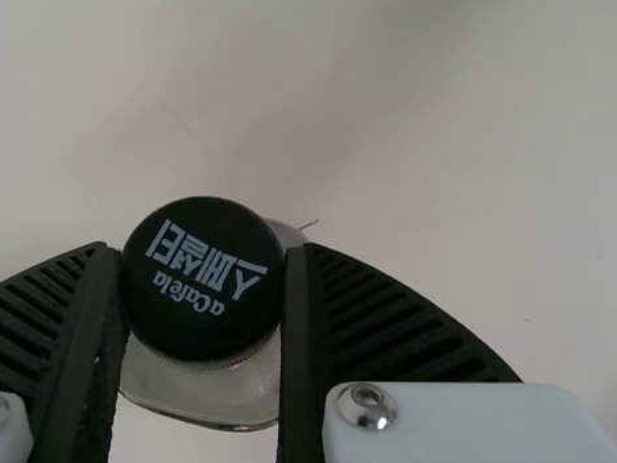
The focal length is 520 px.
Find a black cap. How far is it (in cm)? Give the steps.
Position in the image: (203, 260)
Opposite edges: (202, 197), (202, 362)
Apparent span = 362 - 197 = 165 px
Physical span: about 3.8 cm
Distance from the camera = focal length * physical span / apparent span = 520 * 3.8 / 165 = 12.0 cm
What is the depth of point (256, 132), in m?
0.34
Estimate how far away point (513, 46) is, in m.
0.36
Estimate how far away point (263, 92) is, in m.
0.35
